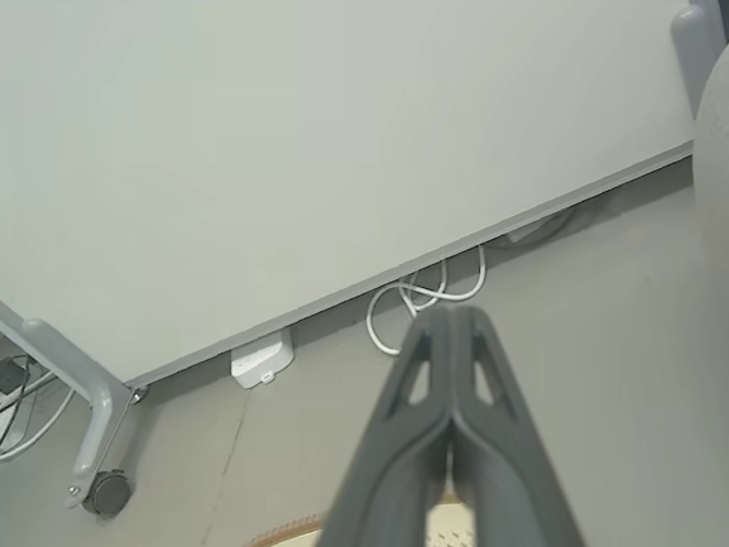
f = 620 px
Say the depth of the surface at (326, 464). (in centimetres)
Around 77.0 centimetres
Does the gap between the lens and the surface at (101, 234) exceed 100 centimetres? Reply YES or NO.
NO
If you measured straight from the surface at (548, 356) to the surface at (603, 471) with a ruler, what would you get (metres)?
Around 0.167 metres
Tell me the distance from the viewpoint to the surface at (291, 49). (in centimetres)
Around 68.6 centimetres
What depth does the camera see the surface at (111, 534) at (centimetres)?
Around 89.6 centimetres
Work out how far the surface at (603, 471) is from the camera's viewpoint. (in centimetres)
Around 56.6 centimetres
